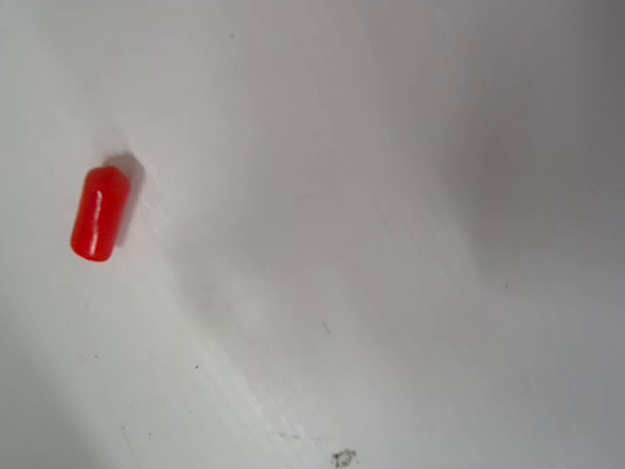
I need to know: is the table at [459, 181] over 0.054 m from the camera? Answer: yes
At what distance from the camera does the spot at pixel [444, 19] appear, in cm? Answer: Close to 11.7 cm.
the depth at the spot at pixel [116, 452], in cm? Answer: Looks like 15.9 cm.
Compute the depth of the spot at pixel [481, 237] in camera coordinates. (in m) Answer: Around 0.133 m.
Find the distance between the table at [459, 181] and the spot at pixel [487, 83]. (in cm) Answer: Roughly 2.2 cm in a straight line.
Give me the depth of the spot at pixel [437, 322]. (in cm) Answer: Roughly 14.0 cm.
